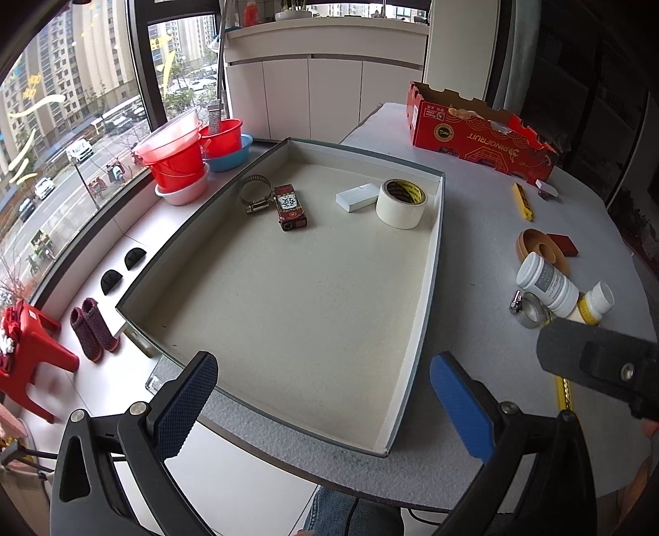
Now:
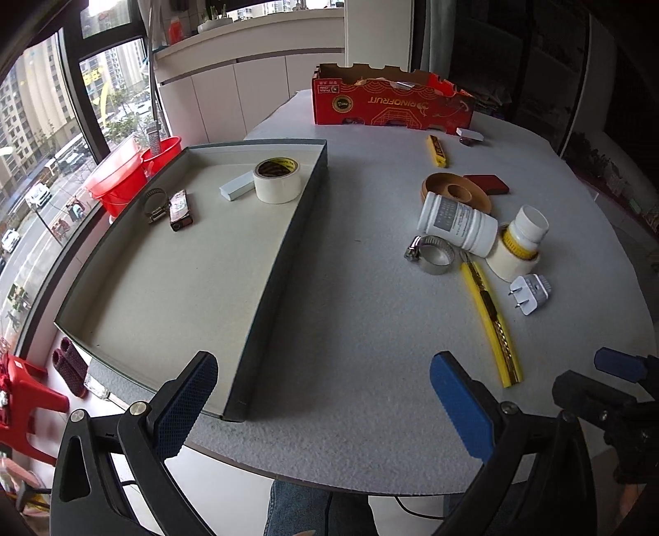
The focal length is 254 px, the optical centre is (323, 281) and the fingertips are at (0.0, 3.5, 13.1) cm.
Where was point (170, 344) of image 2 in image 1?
[290, 364]
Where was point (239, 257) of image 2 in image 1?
[369, 279]
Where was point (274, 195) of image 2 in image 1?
[400, 220]
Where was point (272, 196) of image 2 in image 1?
[397, 220]
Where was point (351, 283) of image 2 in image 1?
[470, 327]
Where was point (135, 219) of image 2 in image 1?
[229, 204]
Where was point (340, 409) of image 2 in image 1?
[456, 440]
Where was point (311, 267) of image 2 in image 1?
[437, 304]
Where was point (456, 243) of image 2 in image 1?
[545, 303]
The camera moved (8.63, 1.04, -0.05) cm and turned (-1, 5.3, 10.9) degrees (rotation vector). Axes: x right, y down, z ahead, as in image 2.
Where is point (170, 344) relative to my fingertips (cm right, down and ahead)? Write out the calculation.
Match in image 1: (290, 364)
Lens distortion: too large to triangulate
Depth by eye ≈ 16.0 cm
Right of the camera ≈ -11.3 cm
Down from the camera ≈ 4.6 cm
From the fingertips = (right, down, depth) - fingertips = (-11.3, 4.6, 16.0) - (0.0, 3.5, 13.1) = (-11.3, 1.1, 2.9) cm
Would closing now pinch that exact spot? no
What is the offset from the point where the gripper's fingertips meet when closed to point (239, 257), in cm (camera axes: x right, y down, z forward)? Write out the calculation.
Match in image 1: (369, 279)
Lens distortion: small
Without the rotation = (369, 279) rotated by (1, -5.3, -10.9) degrees = (344, 268)
Parallax in x = 344 - 239 = 105 px
Pixels from centre = 344 - 323 = 21 px
Depth = (focal length * move right - pixels from centre * move ahead) / parallax = (254 * 8.63 - 21 * (-0.05)) / 105 = (2192.02 - (-1.05)) / 105 = 2193.07 / 105 = 20.9 cm
Right of the camera ≈ -7.2 cm
Down from the camera ≈ -2.1 cm
From the fingertips = (right, down, depth) - fingertips = (-7.2, -2.1, 20.9) - (0.0, 3.5, 13.1) = (-7.2, -5.6, 7.8) cm
Would closing now pinch that exact spot? no
